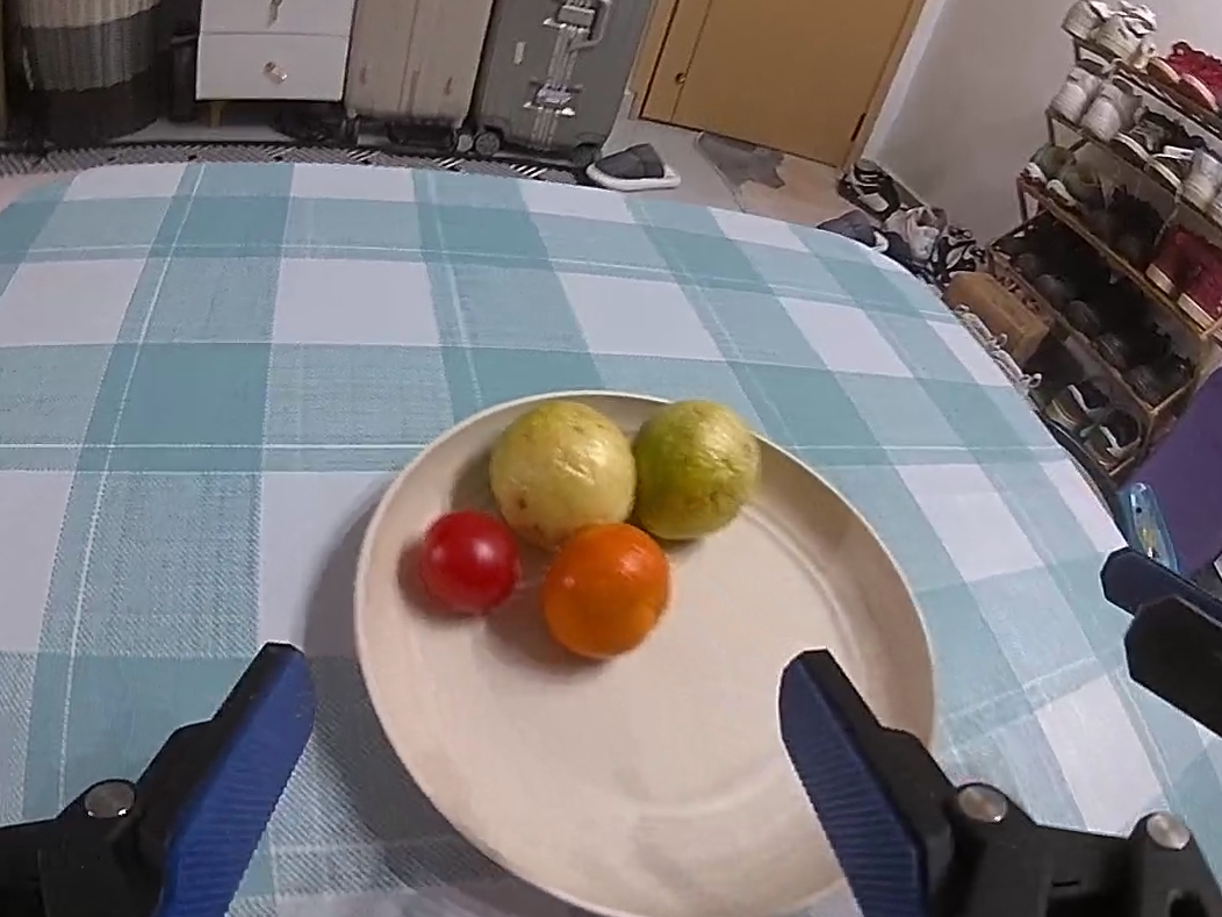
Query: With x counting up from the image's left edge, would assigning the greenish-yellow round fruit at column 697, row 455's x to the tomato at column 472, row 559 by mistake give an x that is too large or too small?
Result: too large
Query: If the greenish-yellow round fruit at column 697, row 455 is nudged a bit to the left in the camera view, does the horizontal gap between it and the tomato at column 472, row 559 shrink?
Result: yes
